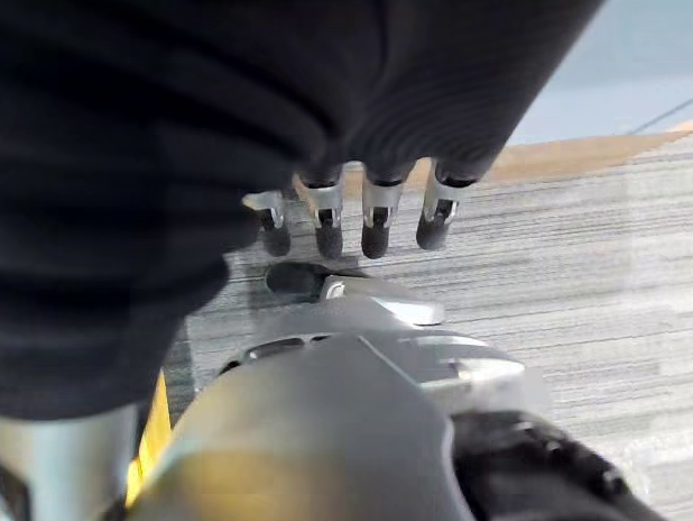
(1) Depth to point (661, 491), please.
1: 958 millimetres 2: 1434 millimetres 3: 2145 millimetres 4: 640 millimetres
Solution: 4
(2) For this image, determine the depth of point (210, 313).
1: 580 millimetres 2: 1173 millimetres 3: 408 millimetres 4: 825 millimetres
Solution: 1
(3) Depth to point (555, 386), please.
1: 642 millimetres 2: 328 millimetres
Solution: 1
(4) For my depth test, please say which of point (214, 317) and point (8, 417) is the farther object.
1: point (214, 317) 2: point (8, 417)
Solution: 1
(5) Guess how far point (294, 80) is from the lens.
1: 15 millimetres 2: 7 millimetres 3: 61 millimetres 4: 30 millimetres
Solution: 3
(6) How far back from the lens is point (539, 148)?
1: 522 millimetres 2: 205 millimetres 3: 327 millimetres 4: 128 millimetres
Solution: 1
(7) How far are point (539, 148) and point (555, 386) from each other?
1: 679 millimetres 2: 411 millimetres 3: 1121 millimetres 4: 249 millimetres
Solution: 2
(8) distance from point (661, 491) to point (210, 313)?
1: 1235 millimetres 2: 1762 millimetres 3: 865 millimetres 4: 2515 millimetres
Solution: 3
